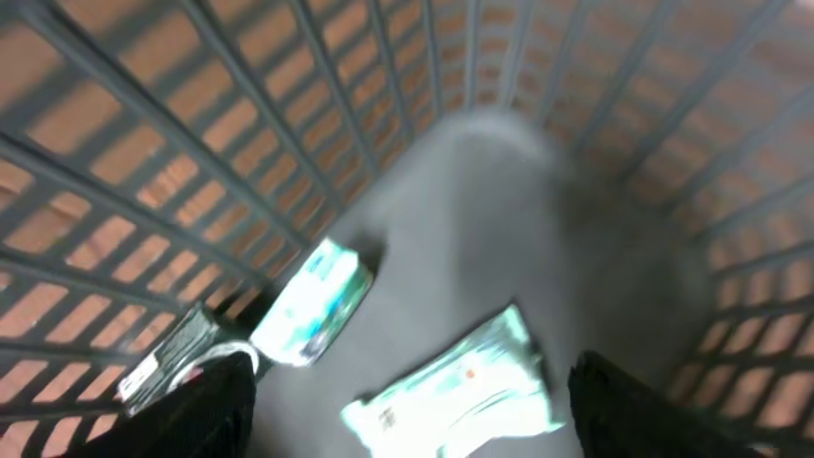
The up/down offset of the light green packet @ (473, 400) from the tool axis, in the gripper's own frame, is 13.2 cm down.
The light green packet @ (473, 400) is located 17.5 cm from the end effector's fingertips.
